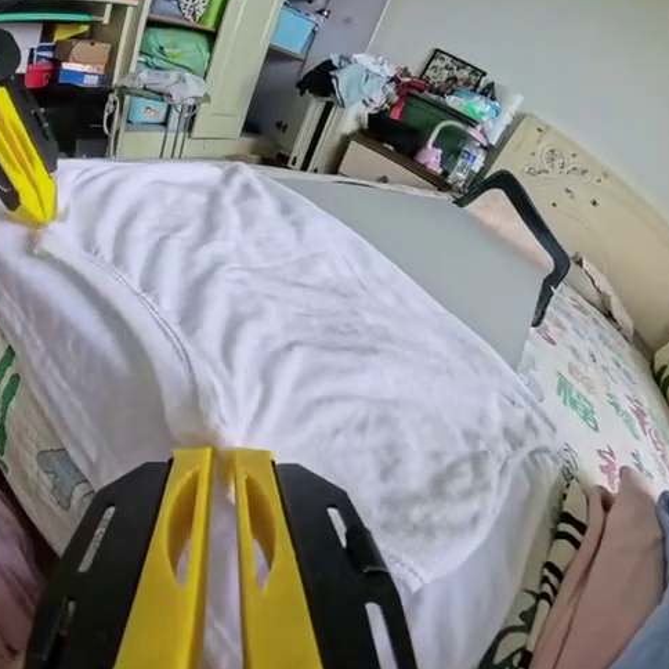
Depth reading at pixel [488, 342] (millimetres)?
=> 536 mm
Quick check: how far is pixel [162, 476] from pixel [303, 206] (millimetres)?
=> 463 mm
Work out how far pixel [349, 274] is from pixel [532, 427]. Give it in millimetres.
=> 264 mm
What distance separates pixel [104, 296] from the camera (millimetres)?
=> 238 mm
Estimate the distance from the camera to pixel [303, 206]. Give it in millimetres.
=> 507 mm
